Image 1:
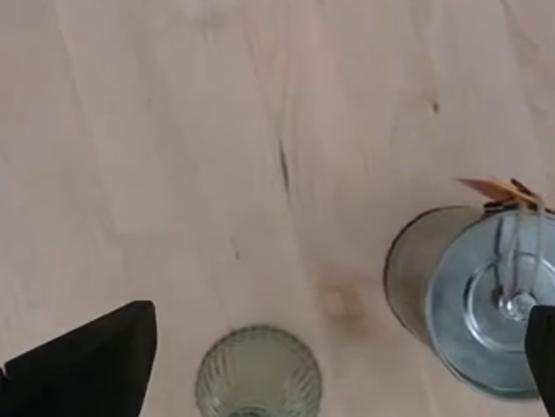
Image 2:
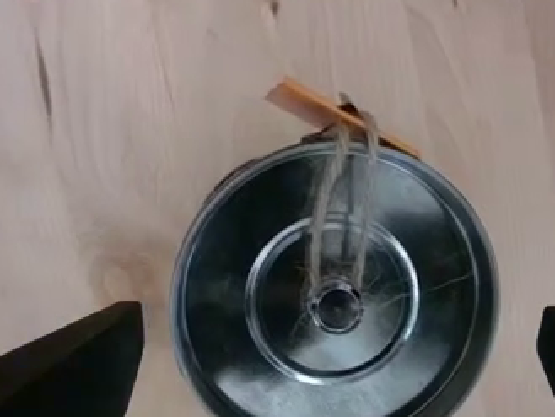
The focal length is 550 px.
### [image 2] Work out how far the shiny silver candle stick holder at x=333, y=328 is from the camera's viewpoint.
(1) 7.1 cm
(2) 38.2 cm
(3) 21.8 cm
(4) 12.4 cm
4

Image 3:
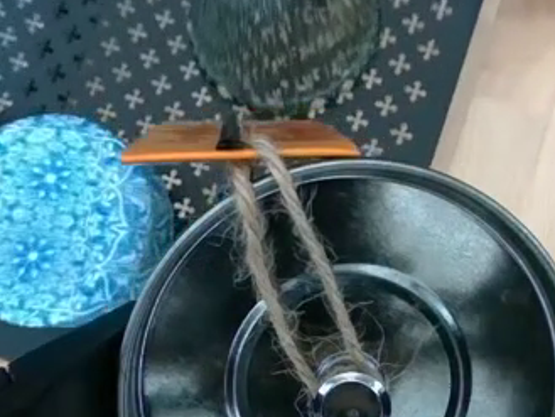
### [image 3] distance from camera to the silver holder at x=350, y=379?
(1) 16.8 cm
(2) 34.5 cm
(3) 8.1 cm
3

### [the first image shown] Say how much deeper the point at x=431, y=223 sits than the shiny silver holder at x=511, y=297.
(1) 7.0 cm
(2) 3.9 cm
1

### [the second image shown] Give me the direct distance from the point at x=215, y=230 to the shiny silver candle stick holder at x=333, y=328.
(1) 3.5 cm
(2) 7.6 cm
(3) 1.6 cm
1

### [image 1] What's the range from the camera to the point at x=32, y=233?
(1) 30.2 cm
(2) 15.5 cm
1

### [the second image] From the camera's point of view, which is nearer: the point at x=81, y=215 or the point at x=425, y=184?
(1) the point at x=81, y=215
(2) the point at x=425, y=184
2

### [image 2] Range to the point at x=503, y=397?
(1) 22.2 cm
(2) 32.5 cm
1

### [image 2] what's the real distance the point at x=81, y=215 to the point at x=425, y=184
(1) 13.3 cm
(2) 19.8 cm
1

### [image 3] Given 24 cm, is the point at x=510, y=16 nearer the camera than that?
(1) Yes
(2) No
2

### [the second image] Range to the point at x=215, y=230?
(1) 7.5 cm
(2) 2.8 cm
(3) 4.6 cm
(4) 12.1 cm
4

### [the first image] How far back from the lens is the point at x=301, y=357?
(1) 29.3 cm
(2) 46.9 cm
1

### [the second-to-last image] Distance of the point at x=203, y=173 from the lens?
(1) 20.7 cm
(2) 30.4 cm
1

